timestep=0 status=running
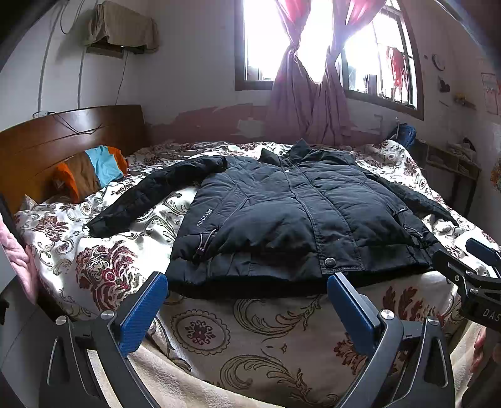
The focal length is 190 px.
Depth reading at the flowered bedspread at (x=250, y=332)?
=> Maybe 0.226 m.
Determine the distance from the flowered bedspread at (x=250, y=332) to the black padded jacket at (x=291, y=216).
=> That's roughly 0.174 m.
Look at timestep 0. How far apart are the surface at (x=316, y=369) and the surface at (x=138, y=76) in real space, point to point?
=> Straight line: 2.133 m.
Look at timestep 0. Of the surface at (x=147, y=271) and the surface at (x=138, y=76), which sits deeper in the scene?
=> My answer is the surface at (x=138, y=76).
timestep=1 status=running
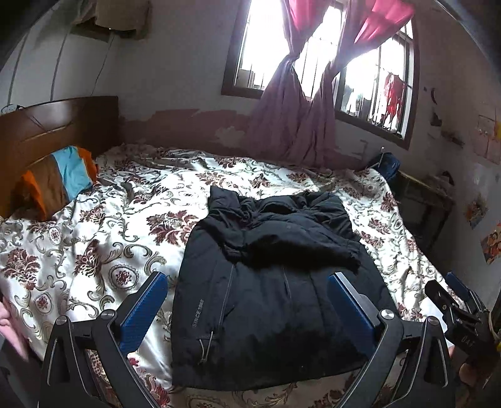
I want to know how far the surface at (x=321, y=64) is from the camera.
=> 1.094 m from the camera.
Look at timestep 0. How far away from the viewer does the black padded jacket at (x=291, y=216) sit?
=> I'd say 0.277 m.
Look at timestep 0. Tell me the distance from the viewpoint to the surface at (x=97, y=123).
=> Roughly 0.896 m from the viewpoint.
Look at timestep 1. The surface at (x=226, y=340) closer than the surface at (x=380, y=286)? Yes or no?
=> Yes.
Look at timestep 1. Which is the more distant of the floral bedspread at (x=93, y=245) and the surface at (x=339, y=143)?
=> I think the surface at (x=339, y=143).
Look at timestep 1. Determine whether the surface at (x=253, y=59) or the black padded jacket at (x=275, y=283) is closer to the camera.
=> The black padded jacket at (x=275, y=283) is the nearer one.
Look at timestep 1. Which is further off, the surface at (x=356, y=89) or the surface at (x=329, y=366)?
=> The surface at (x=356, y=89).
